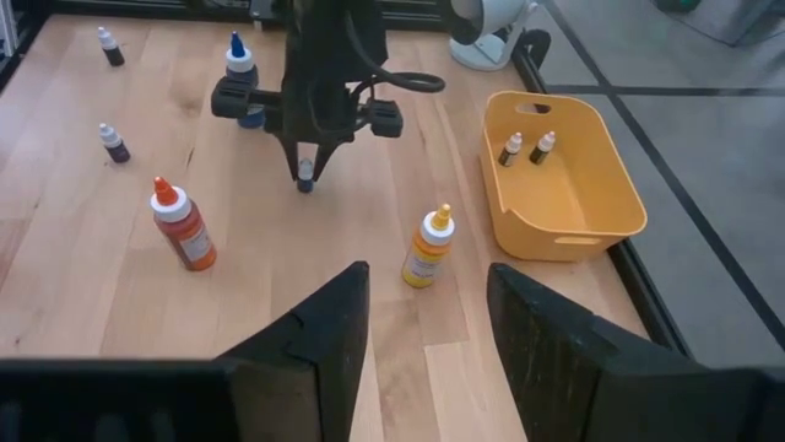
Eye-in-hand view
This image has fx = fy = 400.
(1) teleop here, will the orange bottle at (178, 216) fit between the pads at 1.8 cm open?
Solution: no
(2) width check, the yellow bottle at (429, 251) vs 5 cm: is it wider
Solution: no
